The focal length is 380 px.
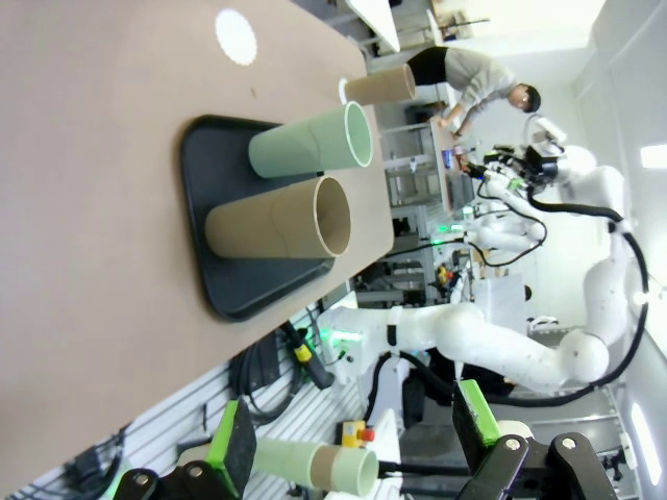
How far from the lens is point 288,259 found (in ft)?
1.948

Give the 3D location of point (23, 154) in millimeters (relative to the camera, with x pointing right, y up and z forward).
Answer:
(-263, 86, 235)

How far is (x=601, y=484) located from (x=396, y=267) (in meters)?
2.675

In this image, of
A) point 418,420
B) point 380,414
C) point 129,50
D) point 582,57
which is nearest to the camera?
point 129,50

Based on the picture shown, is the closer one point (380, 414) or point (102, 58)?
point (102, 58)

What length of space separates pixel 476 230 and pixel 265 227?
2.083 m

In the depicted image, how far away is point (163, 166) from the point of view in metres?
0.383

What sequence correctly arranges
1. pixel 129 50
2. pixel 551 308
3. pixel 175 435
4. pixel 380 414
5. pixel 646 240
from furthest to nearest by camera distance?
pixel 551 308, pixel 646 240, pixel 380 414, pixel 175 435, pixel 129 50

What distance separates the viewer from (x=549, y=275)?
14.532 ft

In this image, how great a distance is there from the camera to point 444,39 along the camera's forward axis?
3.504 metres

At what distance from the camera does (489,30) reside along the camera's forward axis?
11.555 ft

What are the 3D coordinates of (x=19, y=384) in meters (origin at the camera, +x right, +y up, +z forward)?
(-0.256, -0.105, 0.218)

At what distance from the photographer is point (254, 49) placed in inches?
21.25

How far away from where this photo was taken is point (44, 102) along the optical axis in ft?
0.815

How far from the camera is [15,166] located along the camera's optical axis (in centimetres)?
22.8

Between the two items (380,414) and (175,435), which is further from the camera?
(380,414)

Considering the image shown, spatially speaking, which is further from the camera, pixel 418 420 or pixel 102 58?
pixel 418 420

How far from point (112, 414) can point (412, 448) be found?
412.3cm

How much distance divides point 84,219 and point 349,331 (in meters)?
0.742

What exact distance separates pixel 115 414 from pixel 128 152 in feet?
0.856

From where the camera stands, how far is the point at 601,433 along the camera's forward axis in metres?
2.764

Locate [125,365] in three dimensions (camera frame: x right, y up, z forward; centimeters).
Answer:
(-20.3, -10.6, 32.1)
